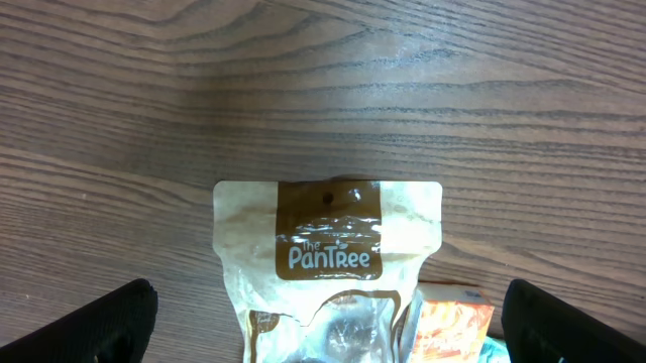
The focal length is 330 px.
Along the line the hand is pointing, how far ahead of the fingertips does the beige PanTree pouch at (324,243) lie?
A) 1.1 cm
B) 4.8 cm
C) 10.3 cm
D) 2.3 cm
C
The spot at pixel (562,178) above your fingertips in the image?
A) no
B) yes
B
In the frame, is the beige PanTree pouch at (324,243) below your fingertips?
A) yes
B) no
B
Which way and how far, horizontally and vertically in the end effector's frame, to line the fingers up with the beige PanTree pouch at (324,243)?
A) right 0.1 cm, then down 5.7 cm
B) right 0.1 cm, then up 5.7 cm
A
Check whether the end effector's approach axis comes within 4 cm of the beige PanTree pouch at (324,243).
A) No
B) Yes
A
